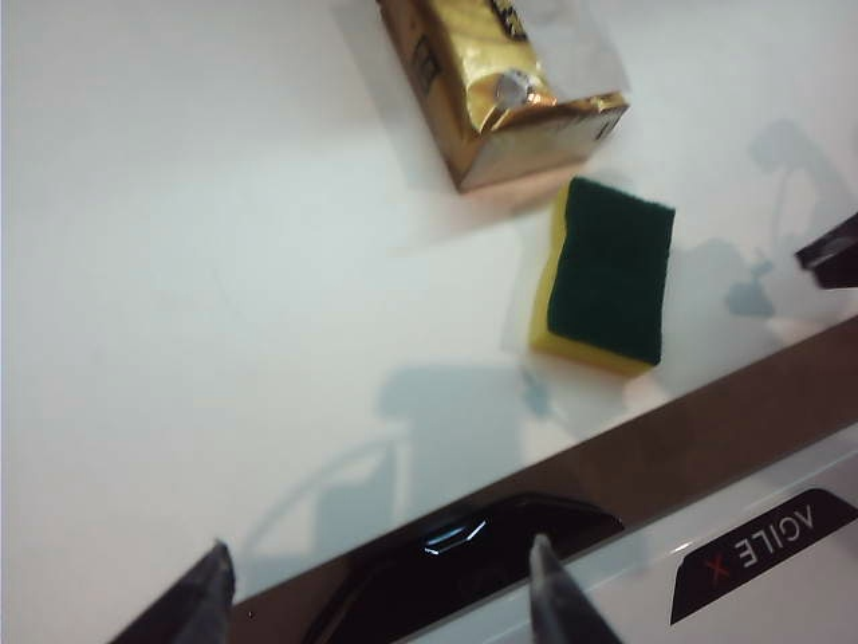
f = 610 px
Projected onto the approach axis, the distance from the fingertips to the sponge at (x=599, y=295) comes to 9.7 in.
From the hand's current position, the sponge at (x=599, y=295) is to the right.
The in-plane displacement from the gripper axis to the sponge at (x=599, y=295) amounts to 3.8 in to the right and 2.9 in down.
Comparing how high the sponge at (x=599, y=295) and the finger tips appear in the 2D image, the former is higher.
